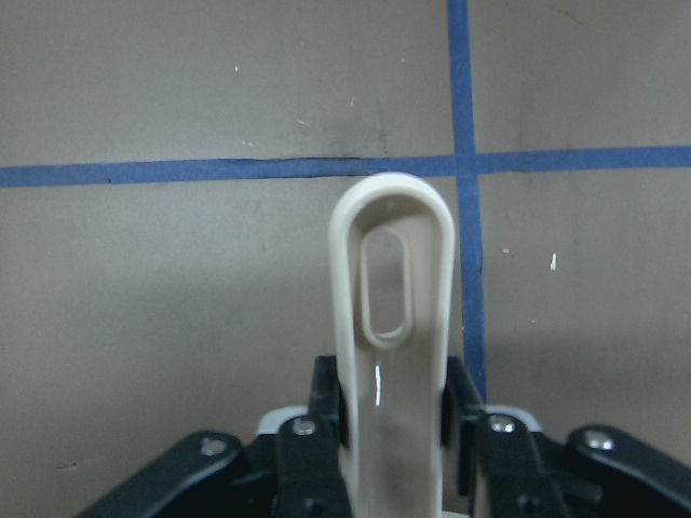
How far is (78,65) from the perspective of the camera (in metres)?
0.240

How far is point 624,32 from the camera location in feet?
0.785

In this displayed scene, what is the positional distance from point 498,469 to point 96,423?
0.699 feet

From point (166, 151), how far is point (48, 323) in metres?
0.099

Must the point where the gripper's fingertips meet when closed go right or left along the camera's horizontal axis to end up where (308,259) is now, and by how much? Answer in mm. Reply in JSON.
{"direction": "left", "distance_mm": 33}

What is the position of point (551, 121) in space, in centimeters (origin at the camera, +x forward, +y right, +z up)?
(23.9, 9.4, 6.5)

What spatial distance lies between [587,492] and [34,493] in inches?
9.89

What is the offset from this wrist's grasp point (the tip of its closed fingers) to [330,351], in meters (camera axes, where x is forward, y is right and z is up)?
(0.080, -0.022, -0.006)

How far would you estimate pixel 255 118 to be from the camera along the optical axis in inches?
9.44

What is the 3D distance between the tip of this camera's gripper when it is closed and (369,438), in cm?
2.2

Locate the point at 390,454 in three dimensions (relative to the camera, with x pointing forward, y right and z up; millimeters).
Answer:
(165, 12, -64)

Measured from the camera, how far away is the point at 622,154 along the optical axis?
23.8 cm

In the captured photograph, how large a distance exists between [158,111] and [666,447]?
0.946ft

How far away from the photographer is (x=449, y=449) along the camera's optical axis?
14.1 centimetres

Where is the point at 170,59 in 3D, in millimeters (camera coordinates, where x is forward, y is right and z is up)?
(240, -87, 95)

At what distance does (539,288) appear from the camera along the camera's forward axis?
0.781ft

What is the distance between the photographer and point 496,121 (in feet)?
0.784

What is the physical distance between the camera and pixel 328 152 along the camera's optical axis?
0.239m

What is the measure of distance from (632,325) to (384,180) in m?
0.174

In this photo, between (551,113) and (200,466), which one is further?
(551,113)

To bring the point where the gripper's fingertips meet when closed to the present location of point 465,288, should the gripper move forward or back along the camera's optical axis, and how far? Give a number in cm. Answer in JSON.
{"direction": "forward", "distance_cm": 7.9}

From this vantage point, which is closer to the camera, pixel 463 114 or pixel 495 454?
pixel 495 454

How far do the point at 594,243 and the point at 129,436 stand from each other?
0.782 feet

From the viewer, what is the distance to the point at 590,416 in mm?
237

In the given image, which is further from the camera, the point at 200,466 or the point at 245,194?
the point at 245,194
